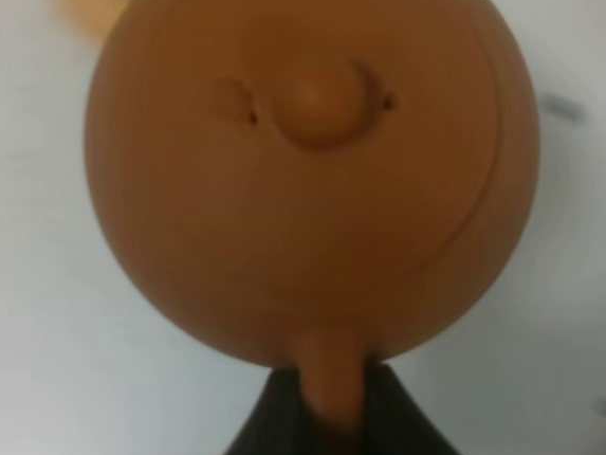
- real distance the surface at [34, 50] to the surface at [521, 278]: 197 mm
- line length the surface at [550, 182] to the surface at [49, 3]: 197 mm
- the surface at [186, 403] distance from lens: 221 mm
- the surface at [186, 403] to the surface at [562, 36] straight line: 191 mm
